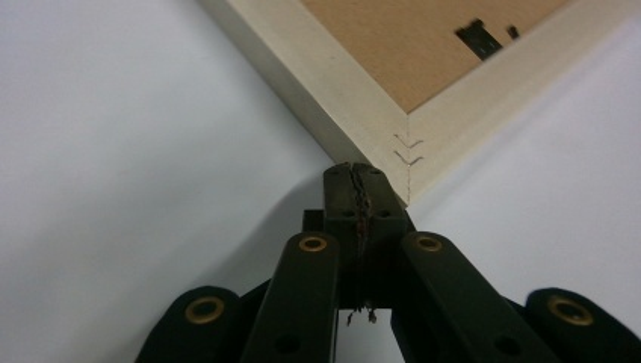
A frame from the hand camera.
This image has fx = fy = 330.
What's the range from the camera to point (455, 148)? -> 14.5 cm
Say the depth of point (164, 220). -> 13.6 cm
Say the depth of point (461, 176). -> 16.6 cm
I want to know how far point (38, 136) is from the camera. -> 14.0 cm
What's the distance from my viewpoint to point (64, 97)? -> 14.8 cm
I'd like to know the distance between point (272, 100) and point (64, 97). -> 9.4 cm
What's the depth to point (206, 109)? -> 15.7 cm
